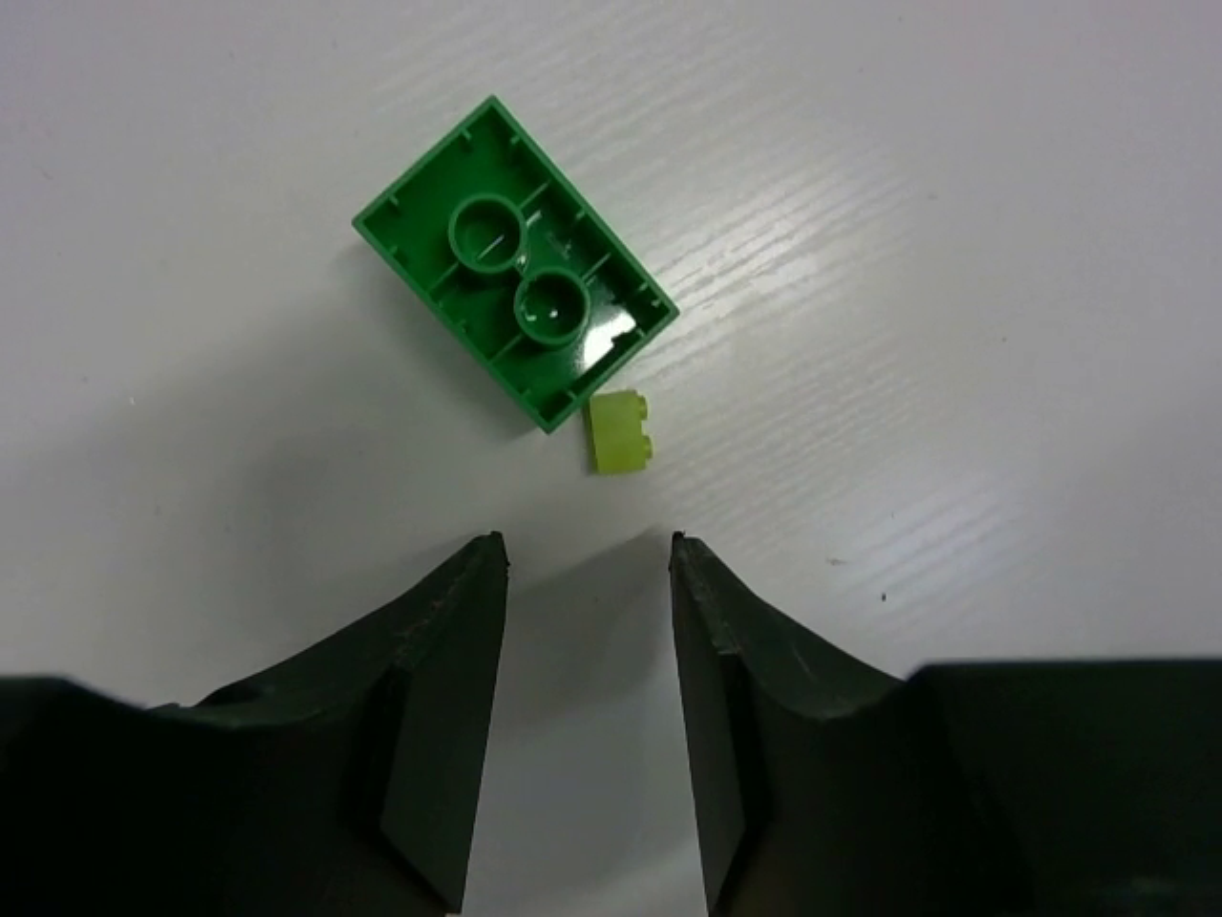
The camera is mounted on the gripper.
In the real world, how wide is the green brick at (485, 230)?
4.6 cm

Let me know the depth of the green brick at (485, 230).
12.7 cm

